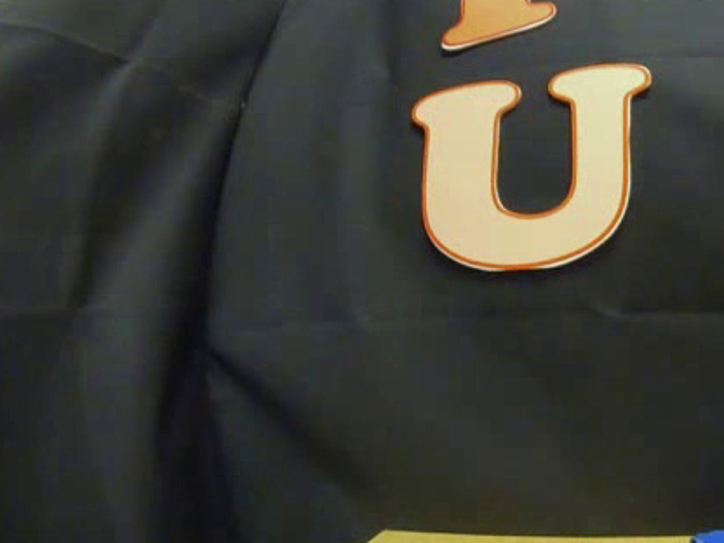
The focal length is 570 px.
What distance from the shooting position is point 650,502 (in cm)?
54.5

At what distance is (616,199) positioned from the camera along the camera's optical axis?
62.8 centimetres

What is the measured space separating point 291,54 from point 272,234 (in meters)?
0.373

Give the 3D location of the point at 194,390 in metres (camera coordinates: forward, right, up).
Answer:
(0.844, -0.275, -0.183)

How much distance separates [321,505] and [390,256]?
405mm

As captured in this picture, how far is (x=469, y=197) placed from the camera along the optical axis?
2.368ft

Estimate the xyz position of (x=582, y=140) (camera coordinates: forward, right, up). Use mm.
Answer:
(663, 258, 200)

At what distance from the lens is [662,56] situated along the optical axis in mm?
635

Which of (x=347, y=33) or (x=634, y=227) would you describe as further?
(x=347, y=33)

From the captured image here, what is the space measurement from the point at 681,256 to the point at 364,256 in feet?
1.355

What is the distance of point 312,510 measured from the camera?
75.5cm

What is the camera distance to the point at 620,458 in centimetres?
57.2

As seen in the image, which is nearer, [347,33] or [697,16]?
[697,16]

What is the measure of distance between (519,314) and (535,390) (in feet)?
0.358

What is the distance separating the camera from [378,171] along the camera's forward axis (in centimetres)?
79.7

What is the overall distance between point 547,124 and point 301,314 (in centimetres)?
43.6

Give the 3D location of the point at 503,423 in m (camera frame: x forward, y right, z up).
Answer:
(0.649, 0.173, -0.214)

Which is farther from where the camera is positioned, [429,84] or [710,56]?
[429,84]

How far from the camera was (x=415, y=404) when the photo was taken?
707 mm

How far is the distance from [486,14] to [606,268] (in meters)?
0.504

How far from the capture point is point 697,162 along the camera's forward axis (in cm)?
58.6
